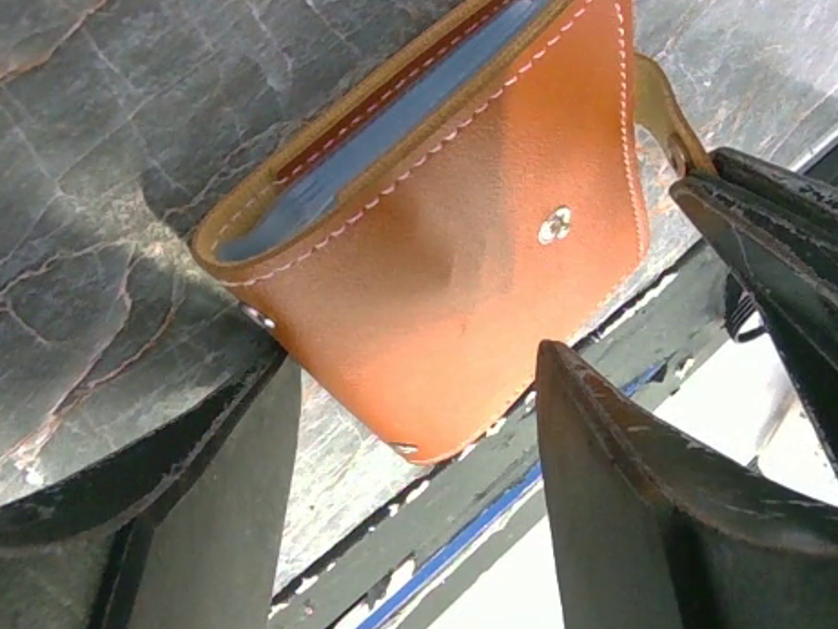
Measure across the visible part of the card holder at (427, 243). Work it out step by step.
True span: about 7.8 cm
Edges: (302, 366), (632, 36)
Span in pixels = sqrt((632 - 302)^2 + (366 - 36)^2) = 467 px
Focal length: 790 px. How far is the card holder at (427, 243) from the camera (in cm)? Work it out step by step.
Distance = focal length * true span / span in pixels = 790 * 7.8 / 467 = 13.2 cm
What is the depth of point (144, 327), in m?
0.121
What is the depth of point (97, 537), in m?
0.060
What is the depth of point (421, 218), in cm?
12.2
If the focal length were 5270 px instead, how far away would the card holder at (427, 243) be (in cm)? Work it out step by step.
Distance = focal length * true span / span in pixels = 5270 * 7.8 / 467 = 88.0 cm
